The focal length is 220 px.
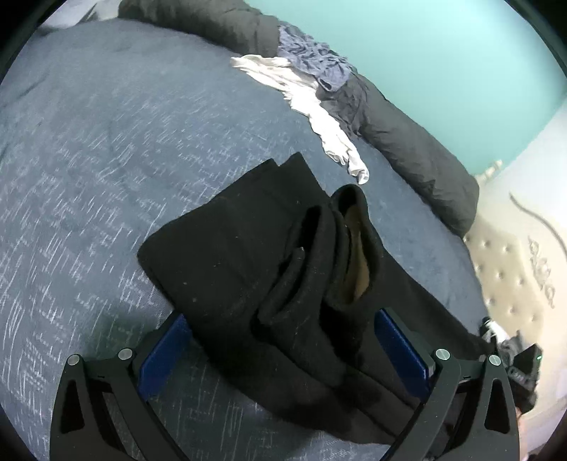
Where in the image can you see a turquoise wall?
(443, 53)

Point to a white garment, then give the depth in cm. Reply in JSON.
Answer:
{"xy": [301, 96], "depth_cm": 44.6}

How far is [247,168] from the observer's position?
21.2 cm

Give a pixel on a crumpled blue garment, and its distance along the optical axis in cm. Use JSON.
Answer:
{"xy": [315, 60], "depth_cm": 44.2}

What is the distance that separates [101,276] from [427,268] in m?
0.548

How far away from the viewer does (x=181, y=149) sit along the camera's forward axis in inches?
6.75

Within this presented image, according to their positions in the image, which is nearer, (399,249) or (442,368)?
(442,368)

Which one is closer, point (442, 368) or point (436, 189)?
point (442, 368)

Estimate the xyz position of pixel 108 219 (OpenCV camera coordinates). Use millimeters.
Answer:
(-111, -14, 104)

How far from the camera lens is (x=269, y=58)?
409 mm

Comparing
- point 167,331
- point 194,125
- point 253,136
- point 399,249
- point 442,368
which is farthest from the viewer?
point 399,249

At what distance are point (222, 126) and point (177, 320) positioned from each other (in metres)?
0.224

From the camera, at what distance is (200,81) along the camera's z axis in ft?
0.867

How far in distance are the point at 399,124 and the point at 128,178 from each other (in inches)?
32.38

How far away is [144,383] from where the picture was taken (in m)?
0.052

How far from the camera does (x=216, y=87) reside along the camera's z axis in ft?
0.924

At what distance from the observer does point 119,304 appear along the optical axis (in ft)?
0.291

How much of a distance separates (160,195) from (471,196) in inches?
46.52

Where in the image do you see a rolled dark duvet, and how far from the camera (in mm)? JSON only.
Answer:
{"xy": [418, 149], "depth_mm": 670}

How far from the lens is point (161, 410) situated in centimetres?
7.3

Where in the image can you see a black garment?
(248,255)

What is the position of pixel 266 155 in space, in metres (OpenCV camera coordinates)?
(-0.022, -0.103, 0.246)
